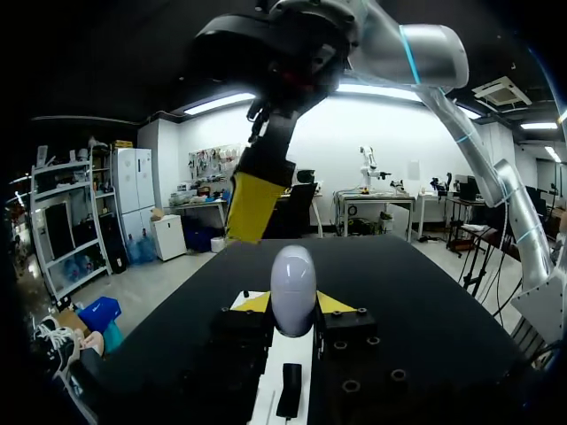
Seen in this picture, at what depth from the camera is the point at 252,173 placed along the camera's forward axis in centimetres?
8.7

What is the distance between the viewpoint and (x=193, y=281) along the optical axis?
1.407 feet

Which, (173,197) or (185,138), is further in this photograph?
(185,138)

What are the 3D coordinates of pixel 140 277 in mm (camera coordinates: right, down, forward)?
(-2054, 720, 1746)

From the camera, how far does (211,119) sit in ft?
9.938

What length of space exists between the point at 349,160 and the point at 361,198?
102.8 cm

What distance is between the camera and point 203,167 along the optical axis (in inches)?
126.60

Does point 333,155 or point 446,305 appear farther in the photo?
point 333,155

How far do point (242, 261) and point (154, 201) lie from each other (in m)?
3.360

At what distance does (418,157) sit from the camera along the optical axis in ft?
8.770

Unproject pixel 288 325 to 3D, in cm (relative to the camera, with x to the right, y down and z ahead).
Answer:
(-0.4, 5.2, 8.6)

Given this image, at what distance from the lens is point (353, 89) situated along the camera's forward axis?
7.420 feet

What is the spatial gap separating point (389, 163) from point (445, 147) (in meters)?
1.400

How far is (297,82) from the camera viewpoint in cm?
8.1

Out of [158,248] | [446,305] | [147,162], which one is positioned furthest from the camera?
[147,162]

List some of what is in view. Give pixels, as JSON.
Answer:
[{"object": "pale glossy egg-shaped earbud case", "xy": [293, 274]}]

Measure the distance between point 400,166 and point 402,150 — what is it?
0.298 m

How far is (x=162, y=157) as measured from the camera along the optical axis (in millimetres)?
2749
